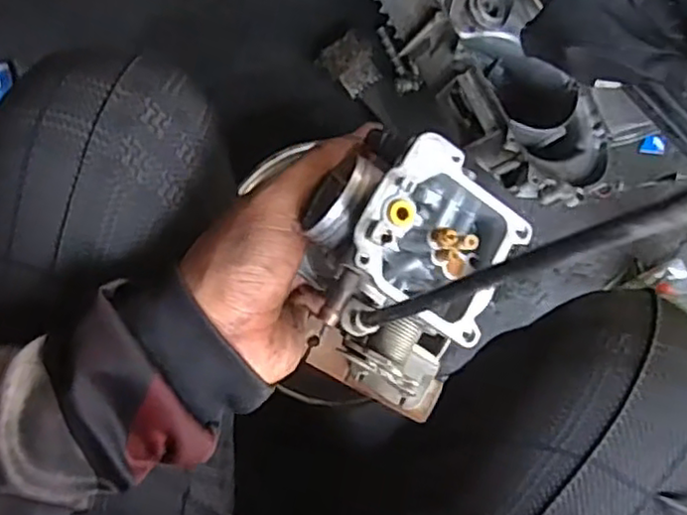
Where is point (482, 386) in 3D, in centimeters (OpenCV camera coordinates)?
(8.1, 7.4, 40.0)

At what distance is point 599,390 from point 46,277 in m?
0.278

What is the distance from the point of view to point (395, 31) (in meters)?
0.702

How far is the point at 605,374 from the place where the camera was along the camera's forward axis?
347 millimetres

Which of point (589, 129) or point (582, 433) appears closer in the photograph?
point (582, 433)

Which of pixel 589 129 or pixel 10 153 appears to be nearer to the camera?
pixel 10 153

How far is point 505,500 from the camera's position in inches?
14.35

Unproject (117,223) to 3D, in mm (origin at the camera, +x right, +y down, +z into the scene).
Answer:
(-107, -16, 305)

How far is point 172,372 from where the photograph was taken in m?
0.288

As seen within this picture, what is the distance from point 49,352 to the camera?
288 mm

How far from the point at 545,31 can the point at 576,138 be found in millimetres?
209

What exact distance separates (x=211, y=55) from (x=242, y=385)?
535 millimetres

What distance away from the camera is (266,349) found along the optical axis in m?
0.304

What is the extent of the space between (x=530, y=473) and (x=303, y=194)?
191mm

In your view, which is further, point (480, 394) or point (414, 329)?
point (480, 394)

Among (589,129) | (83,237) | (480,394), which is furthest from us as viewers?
(589,129)

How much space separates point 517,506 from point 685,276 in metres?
0.530

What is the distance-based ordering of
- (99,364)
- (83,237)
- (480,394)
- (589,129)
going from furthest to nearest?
(589,129) > (480,394) > (83,237) > (99,364)

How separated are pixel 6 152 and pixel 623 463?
33.3cm

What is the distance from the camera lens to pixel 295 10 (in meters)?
0.721

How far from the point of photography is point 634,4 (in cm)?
51.4

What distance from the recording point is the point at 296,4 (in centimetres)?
72.0

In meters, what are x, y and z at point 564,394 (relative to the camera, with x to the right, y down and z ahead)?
(0.114, 0.070, 0.356)
